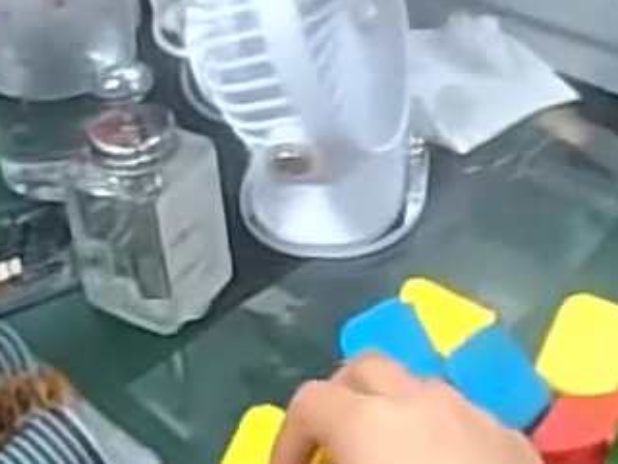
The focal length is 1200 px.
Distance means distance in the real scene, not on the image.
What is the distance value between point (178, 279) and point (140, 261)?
26 millimetres

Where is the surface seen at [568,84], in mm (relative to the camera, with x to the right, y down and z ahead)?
(141, -80, 642)

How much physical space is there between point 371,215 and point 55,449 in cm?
19.9

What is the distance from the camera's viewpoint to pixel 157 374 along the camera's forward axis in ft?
1.793

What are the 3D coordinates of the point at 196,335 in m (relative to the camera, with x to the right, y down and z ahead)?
(-0.051, 0.046, 0.561)

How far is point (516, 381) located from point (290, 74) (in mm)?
158

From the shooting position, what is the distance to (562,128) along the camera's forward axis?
0.633 meters

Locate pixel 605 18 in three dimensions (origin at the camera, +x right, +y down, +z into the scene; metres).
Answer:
(0.153, -0.110, 0.605)

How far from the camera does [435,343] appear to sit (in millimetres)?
509

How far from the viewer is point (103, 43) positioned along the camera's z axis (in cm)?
61.5

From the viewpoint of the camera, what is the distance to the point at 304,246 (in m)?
0.589

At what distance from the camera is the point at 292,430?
1.441 ft

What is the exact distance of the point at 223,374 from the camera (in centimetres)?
57.5

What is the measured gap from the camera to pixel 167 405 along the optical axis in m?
0.546

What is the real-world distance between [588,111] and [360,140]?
7.19 inches

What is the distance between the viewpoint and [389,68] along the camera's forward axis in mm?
544
